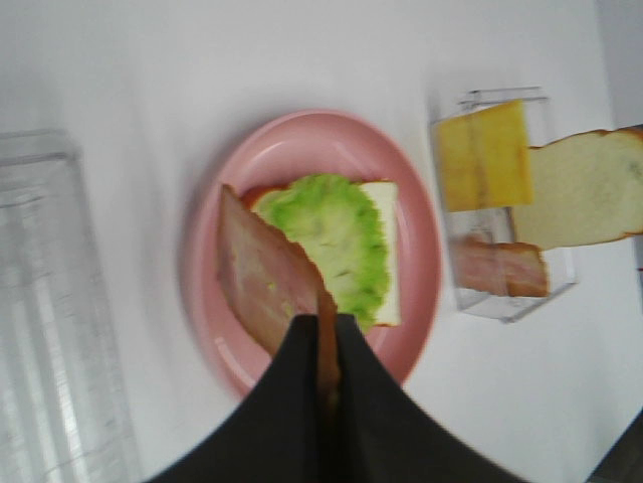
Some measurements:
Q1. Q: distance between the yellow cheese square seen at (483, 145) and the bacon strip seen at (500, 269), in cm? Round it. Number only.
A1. 10

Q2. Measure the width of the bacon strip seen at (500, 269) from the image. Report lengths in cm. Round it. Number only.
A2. 4

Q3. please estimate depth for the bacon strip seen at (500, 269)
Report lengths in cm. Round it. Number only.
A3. 41

